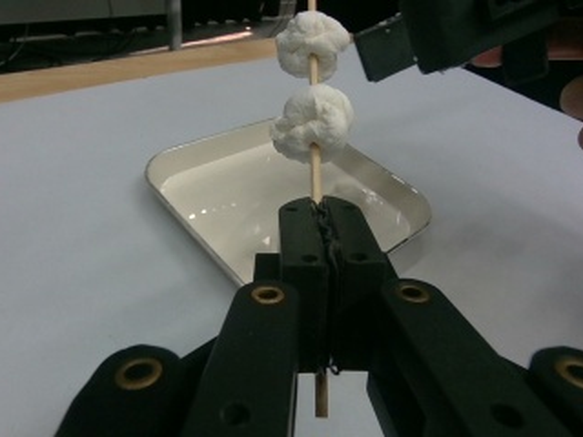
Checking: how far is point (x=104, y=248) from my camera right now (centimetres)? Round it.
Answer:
About 22 cm.
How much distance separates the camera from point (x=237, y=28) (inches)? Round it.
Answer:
The depth is 87 in.
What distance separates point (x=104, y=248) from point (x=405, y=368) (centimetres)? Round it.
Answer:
20 cm or so.
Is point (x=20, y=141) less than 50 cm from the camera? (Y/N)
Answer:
Y.
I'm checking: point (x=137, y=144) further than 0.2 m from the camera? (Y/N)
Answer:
Y.
